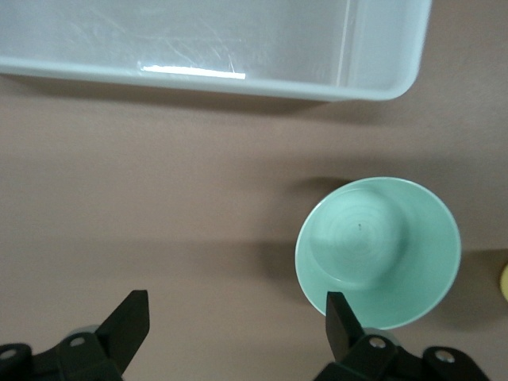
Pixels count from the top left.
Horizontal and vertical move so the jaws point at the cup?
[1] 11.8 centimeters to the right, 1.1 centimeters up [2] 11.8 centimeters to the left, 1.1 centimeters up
1
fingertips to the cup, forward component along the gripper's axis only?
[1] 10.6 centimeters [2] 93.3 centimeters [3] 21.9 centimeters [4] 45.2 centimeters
1
